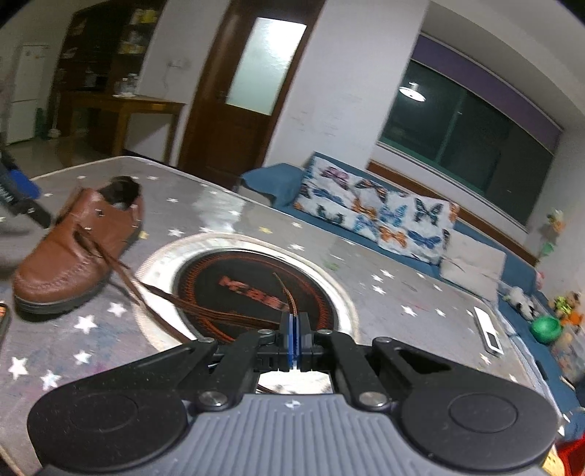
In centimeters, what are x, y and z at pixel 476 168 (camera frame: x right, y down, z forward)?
(195.4, -89.6, 230.1)

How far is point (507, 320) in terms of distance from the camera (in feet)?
4.64

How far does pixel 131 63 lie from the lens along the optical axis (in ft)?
7.16

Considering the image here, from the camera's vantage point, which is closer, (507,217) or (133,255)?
(133,255)

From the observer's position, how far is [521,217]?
2.29m

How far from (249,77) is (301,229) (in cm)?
227.3

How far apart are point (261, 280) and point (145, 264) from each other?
174mm

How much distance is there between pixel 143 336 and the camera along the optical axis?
0.787 feet

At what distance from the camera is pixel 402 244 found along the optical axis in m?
1.76

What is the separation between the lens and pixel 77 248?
0.23m

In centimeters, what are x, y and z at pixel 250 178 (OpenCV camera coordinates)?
(-22.6, -39.7, 140.8)

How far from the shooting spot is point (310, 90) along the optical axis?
1.87m

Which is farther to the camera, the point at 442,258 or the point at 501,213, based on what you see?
the point at 501,213

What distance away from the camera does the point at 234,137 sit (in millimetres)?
2376

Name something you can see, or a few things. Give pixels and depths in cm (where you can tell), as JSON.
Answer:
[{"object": "brown leather shoe", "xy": [73, 253], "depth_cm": 22.9}, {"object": "dark round hob", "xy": [256, 289], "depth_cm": 38.3}, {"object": "brown lace", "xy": [205, 311]}, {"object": "tabletop", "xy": [402, 293], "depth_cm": 52.0}]

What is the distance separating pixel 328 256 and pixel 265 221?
0.16m

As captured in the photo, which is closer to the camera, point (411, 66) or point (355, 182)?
point (355, 182)

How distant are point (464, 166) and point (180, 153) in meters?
2.88
